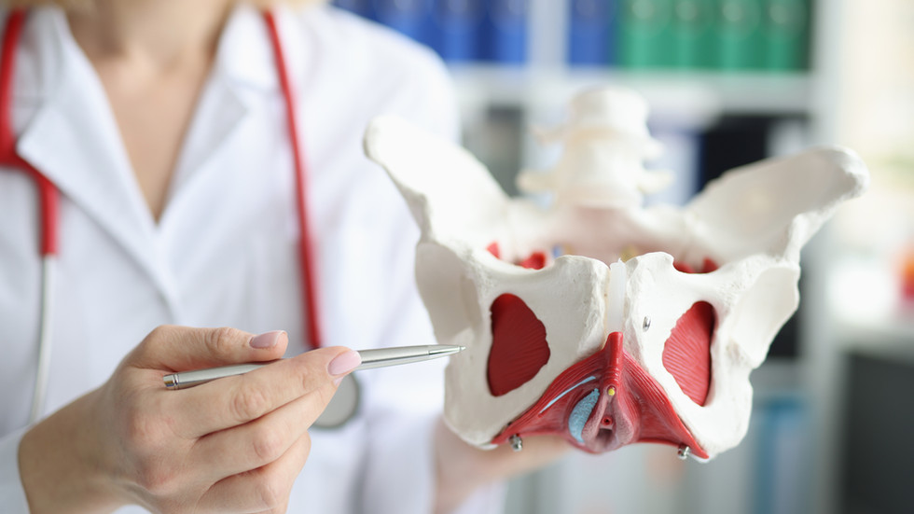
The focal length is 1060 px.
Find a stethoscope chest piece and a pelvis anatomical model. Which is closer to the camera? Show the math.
Stethoscope chest piece: at (341, 405), depth ≈ 65.6 cm
Pelvis anatomical model: at (608, 284), depth ≈ 49.7 cm
Comparison: 49.7 < 65.6
Closer to the camera: pelvis anatomical model
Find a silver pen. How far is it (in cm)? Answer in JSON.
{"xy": [366, 364], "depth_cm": 50.5}
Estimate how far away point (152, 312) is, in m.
0.703
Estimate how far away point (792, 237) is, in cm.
52.2
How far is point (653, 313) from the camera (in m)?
0.503
